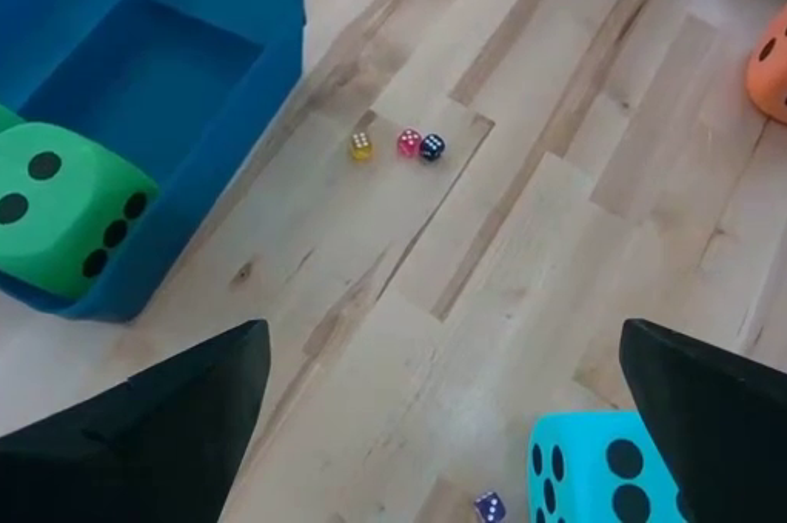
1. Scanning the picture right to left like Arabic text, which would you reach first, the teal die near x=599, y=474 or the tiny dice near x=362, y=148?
the teal die
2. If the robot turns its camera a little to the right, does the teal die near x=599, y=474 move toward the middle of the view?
yes
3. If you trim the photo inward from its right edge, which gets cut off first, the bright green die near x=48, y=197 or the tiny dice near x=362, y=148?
the tiny dice
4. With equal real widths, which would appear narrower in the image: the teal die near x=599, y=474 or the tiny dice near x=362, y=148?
the tiny dice
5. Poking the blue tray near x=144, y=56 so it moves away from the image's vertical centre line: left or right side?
right
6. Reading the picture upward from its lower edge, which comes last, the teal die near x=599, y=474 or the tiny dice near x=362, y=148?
the tiny dice
